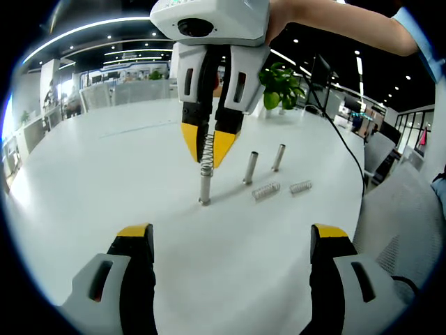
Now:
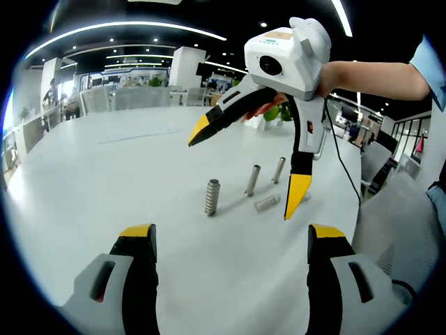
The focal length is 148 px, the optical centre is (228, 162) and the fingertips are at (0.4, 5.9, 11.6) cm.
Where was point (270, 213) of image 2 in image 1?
[269, 202]
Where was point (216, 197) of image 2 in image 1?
[210, 184]
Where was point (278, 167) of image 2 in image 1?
[278, 154]
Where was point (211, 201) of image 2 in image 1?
[206, 189]
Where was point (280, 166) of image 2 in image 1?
[280, 153]
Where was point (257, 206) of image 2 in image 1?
[255, 194]
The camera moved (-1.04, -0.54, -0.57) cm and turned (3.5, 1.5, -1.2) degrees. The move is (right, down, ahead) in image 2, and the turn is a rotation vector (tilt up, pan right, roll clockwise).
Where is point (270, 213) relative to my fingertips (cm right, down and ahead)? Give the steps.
In image 1: (269, 202)
Lens distortion: small
Without the rotation = (269, 202) rotated by (-3.5, -1.5, 1.2) degrees = (265, 212)
Disparity in x = 265 - 270 = -5 px, too small to triangulate
Depth ~ 22.1 cm
Right of the camera ~ 6.6 cm
Down from the camera ~ 8.2 cm
From the fingertips = (right, down, depth) - fingertips = (6.6, 8.2, 22.1) - (0.4, 5.9, 11.6) = (6.2, 2.3, 10.5) cm
Between the fingers? no
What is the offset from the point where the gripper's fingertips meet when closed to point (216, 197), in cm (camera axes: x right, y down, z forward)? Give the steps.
In image 1: (210, 184)
Lens distortion: too large to triangulate
Depth ~ 18.5 cm
Right of the camera = (x - centre x) * depth / focal length = (216 - 228) * 18.5 / 148 = -1.5 cm
Down from the camera = (y - centre y) * depth / focal length = (197 - 162) * 18.5 / 148 = 4.4 cm
From the fingertips = (right, down, depth) - fingertips = (-1.5, 4.4, 18.5) - (0.4, 5.9, 11.6) = (-1.9, -1.5, 6.9) cm
Between the fingers? no
